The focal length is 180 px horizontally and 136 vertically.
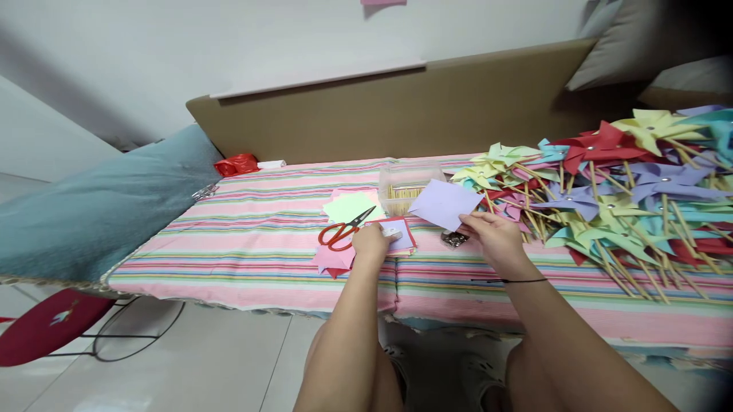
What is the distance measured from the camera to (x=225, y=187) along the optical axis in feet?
2.577

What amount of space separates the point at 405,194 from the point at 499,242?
1.146ft

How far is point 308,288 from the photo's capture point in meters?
0.394

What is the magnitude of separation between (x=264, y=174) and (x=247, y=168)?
0.312 feet

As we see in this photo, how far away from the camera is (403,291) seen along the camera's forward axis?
36.5 centimetres

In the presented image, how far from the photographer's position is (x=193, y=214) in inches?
26.57

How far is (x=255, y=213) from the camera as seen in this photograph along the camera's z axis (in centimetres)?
61.6

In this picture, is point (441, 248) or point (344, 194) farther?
point (344, 194)

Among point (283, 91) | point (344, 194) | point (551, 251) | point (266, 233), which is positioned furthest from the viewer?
point (283, 91)

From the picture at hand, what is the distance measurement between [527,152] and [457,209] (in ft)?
0.881

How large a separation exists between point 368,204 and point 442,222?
0.867 feet

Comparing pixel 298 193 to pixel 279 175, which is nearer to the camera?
pixel 298 193

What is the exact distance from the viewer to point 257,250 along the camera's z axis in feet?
1.583

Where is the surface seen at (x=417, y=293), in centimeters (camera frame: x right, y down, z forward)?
(11.1, 21.9, 35.0)

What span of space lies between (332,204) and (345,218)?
86 millimetres

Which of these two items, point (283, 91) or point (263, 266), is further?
point (283, 91)

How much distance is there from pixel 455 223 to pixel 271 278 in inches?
16.51

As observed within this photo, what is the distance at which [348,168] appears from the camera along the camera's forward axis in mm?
747

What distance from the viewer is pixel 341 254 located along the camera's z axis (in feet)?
1.428

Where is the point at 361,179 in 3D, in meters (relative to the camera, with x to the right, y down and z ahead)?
(0.007, -0.135, 0.673)

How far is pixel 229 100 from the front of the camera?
0.697 metres

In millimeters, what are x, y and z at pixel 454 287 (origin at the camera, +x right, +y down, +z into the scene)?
(179, 202, 345)

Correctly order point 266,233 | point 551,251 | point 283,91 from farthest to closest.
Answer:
1. point 283,91
2. point 266,233
3. point 551,251
